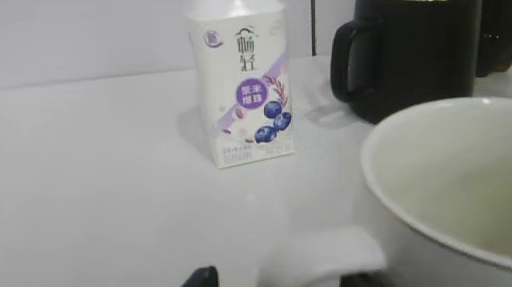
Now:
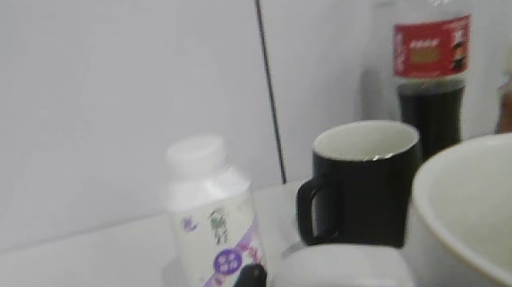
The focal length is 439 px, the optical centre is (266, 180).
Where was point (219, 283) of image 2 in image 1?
[240, 117]
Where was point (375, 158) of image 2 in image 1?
[429, 0]
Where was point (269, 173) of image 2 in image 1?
[300, 42]
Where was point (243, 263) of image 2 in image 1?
[268, 98]
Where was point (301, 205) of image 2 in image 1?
[337, 47]
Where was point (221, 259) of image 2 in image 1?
[245, 89]
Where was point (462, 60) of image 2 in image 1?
out of view
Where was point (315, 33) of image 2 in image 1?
out of view
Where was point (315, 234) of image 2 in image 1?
[349, 88]
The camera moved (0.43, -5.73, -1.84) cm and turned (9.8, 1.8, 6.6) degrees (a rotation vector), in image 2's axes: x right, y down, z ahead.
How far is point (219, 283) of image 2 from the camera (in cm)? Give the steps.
In image 1: (240, 117)
Lens distortion: small
Without the rotation = (240, 117) rotated by (-9.8, -1.8, -6.6) degrees = (224, 196)
Shift in y = 196 - 283 = -87 px
Pixels from centre = 196 - 180 = 16 px
Depth = (focal length × move down - pixels from centre × move ahead) / shift = (439 × (-5.73) - 16 × (-1.84)) / (-87) = (-2515.47 - (-29.44)) / (-87) = -2486.03 / (-87) = 28.6 cm
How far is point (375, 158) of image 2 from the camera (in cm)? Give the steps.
In image 1: (429, 0)
Lens distortion: small
Without the rotation = (429, 0) rotated by (-9.8, -1.8, -6.6) degrees = (389, 69)
Shift in y = 69 - 158 = -89 px
Pixels from centre = 69 - 180 = -111 px
Depth = (focal length × move down - pixels from centre × move ahead) / shift = (439 × (-5.73) - (-111) × (-1.84)) / (-89) = (-2515.47 - 204.24) / (-89) = -2719.71 / (-89) = 30.6 cm
